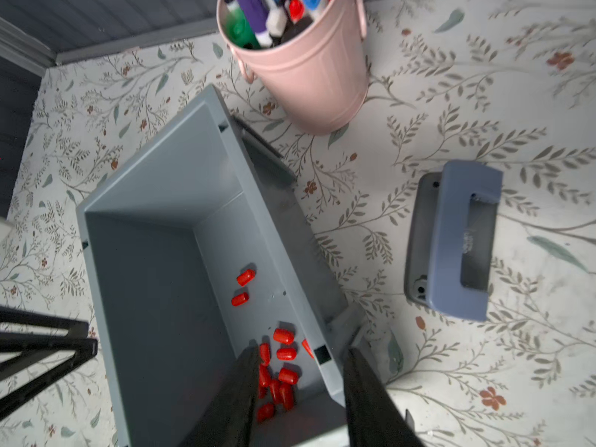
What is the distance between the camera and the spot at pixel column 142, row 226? 24.4 cm
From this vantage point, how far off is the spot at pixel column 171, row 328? 21.5 cm
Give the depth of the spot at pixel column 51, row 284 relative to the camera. 39.8 cm
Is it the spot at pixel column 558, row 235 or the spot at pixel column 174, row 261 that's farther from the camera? the spot at pixel column 174, row 261
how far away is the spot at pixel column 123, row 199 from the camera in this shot 21.2 cm
